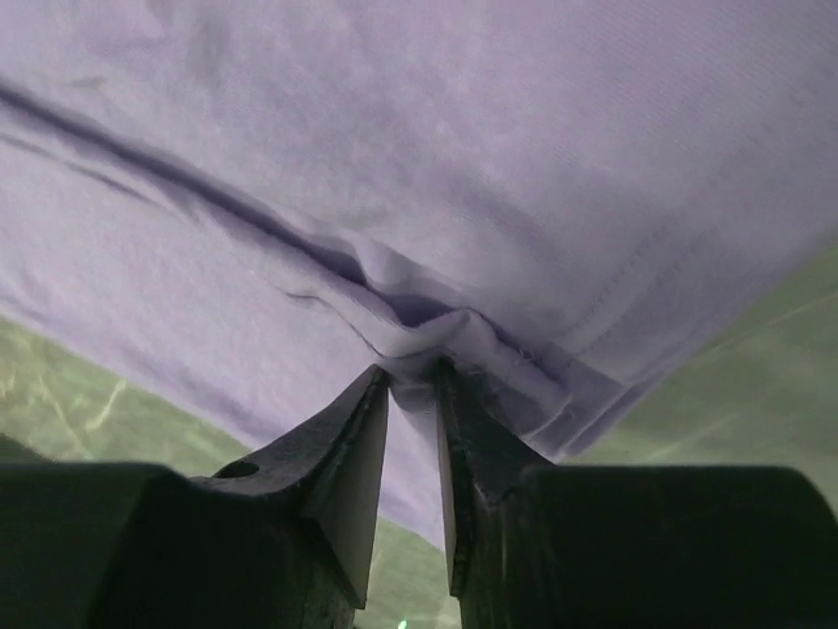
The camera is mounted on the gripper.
the cloth at (x=263, y=199) side-to-side offset: 1.4 in to the left.
the cloth at (x=263, y=199) depth (from camera): 5.1 in.
